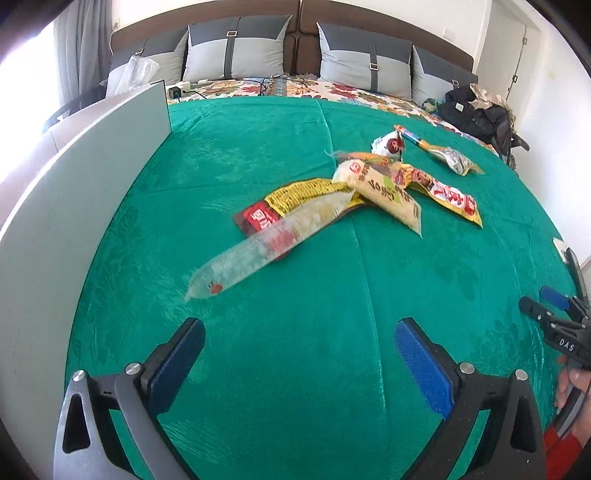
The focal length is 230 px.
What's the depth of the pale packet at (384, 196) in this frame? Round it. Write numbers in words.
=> twenty centimetres
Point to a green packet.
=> not found
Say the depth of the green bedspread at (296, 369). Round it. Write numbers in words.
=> thirteen centimetres
